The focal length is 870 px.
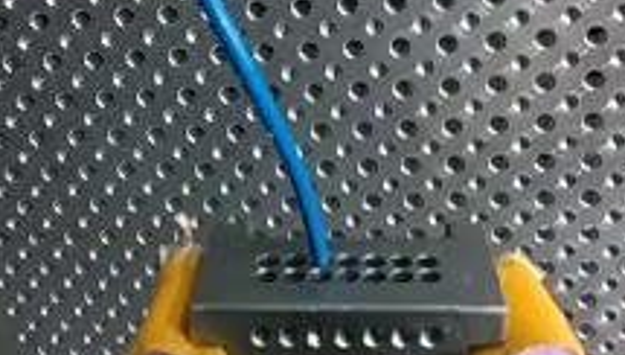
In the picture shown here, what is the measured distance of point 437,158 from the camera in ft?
1.311

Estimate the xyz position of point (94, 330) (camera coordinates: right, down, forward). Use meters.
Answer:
(-0.123, 0.086, 0.499)

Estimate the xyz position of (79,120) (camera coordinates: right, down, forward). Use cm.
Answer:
(-11.1, -2.7, 42.1)

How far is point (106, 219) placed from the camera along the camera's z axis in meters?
0.453

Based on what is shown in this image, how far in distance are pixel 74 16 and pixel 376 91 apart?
0.454 ft

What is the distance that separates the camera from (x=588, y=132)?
38.0 centimetres

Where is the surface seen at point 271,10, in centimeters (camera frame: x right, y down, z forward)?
(-1.7, -7.2, 37.3)

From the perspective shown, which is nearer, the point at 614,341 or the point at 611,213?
the point at 611,213

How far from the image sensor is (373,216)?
42.3 centimetres

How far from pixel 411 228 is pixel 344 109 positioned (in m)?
0.071

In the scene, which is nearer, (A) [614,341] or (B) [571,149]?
(B) [571,149]

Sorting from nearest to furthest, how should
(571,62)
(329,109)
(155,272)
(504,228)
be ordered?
(571,62) → (329,109) → (504,228) → (155,272)

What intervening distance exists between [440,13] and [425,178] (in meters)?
0.083

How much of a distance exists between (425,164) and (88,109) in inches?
6.34

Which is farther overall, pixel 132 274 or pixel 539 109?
pixel 132 274

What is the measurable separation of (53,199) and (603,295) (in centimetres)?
27.9

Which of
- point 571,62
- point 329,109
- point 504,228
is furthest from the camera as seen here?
point 504,228

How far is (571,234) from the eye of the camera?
0.410 metres

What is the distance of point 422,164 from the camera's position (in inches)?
15.87

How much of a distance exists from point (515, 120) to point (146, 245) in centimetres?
20.0

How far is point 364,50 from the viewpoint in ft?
1.234

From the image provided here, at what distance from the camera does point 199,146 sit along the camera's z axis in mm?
418

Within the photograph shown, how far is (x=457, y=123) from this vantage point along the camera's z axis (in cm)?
39.2
